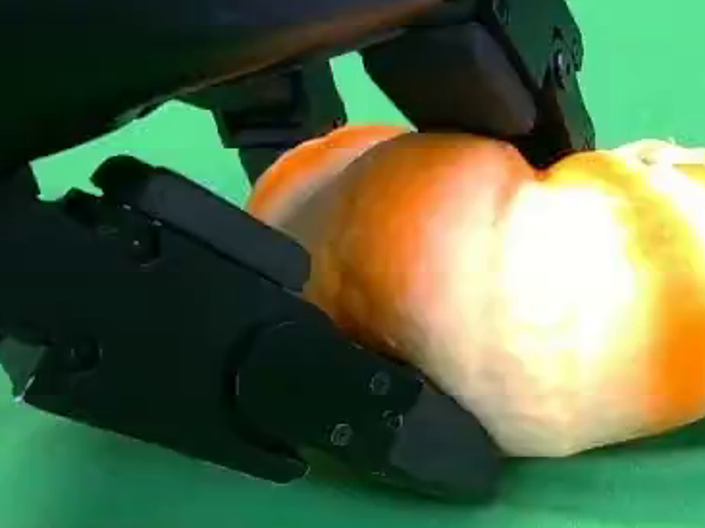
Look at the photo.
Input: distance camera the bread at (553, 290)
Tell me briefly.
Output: Roughly 4.3 inches from the viewpoint.
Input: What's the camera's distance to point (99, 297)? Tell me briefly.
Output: Point (99, 297) sits about 3.3 inches away.
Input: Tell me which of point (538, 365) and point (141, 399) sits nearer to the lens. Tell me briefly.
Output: It's point (141, 399).
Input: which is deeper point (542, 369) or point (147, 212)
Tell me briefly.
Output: Point (542, 369) is the farther one.
